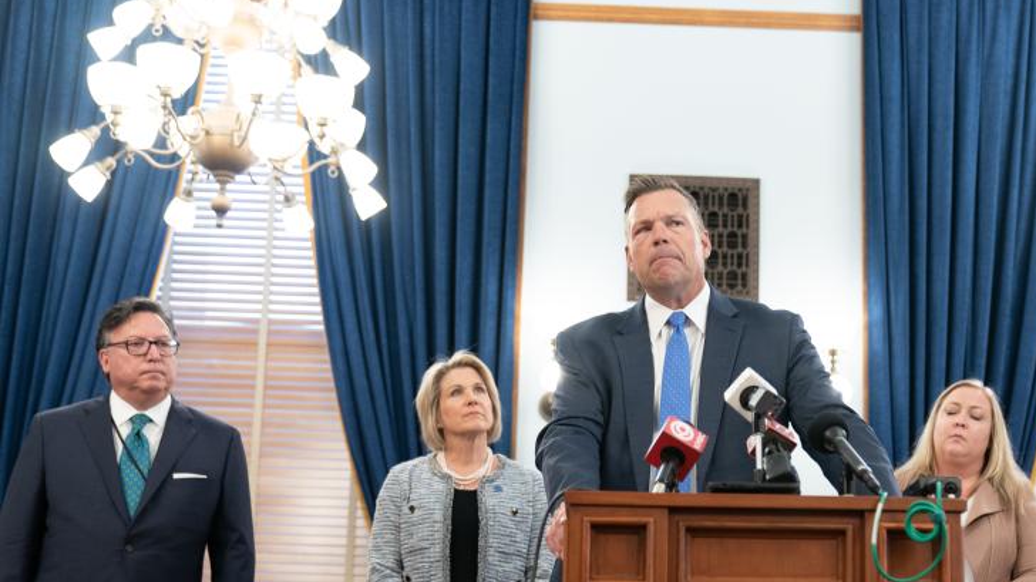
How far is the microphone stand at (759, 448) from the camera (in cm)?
220.3
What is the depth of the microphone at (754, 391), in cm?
225.0
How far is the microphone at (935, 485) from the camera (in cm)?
213.9
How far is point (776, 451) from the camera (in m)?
2.191
